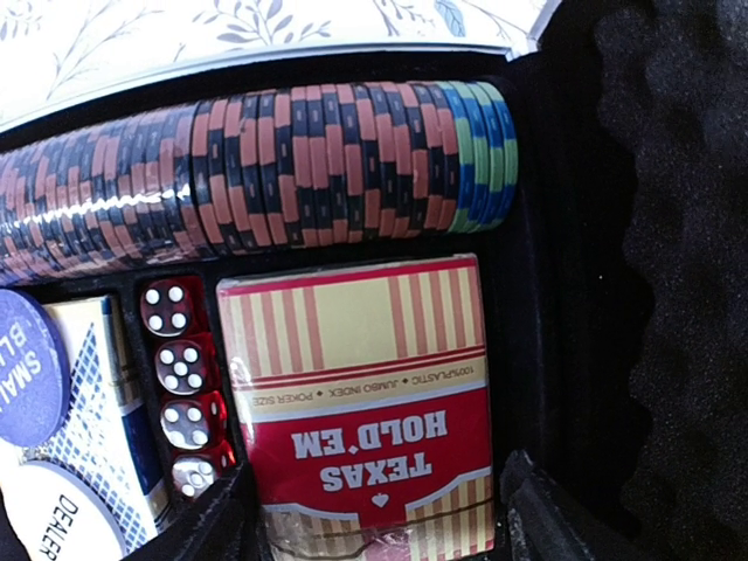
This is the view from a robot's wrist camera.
1. Scrolling through this picture from its upper end, which of the white dealer disc at x=61, y=507 or the purple small-blind disc at x=35, y=368 do you come across first?
the purple small-blind disc
2. Suppose the picture is drawn on a screen starting at its bottom row. Which shows up first, the white dealer disc at x=61, y=507 or the purple small-blind disc at x=35, y=368?
the white dealer disc
3. Would a gripper entering from the left border of the photo reach the white dealer disc at x=61, y=507 sooner than one entering from the right border?
yes
4. If you cut the picture in two and binned the half with the white dealer disc at x=61, y=507, which half, left or right, did you bin?
left
